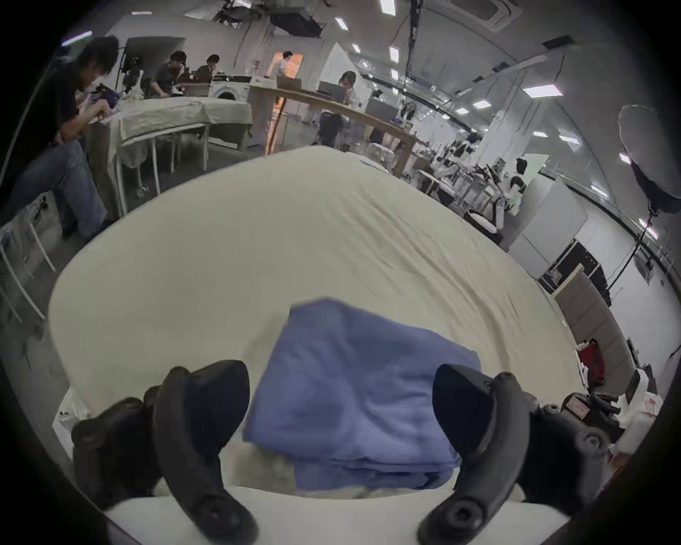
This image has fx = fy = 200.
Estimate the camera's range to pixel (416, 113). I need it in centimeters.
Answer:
approx. 531.1cm
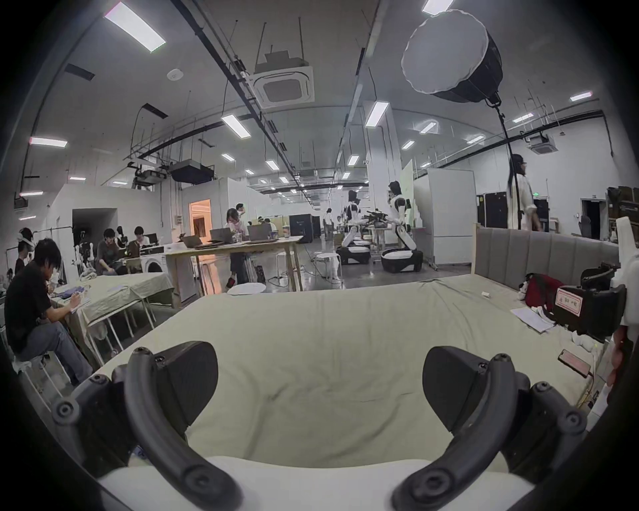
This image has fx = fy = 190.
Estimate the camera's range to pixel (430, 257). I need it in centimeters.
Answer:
approx. 306.4cm
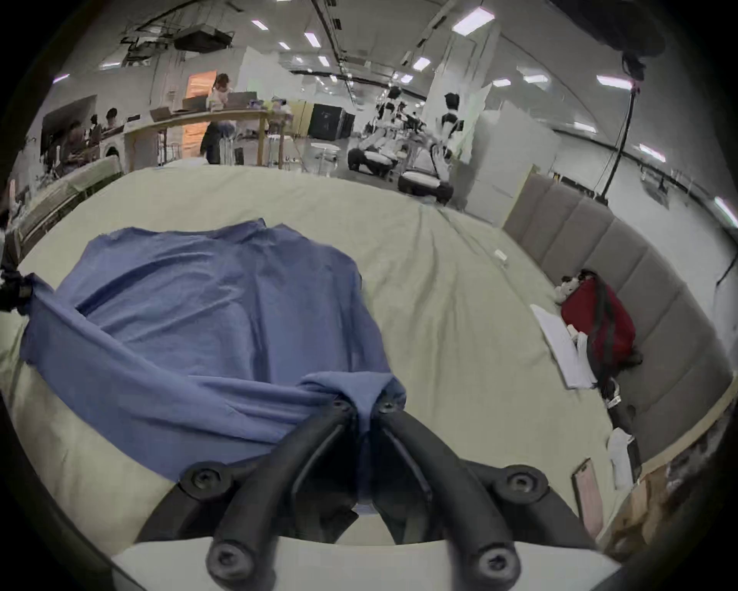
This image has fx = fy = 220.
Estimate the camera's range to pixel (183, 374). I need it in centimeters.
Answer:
approx. 15.0cm
